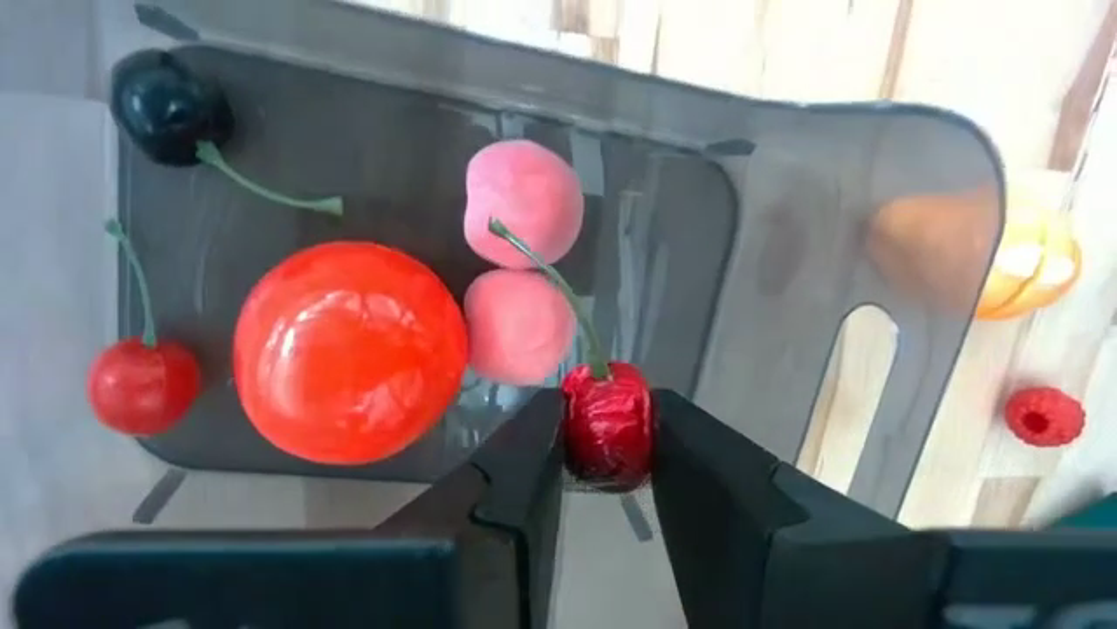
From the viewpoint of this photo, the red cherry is 0.09 metres away.
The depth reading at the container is 0.19 metres.
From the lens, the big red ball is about 0.12 metres away.
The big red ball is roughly 0.05 metres across.
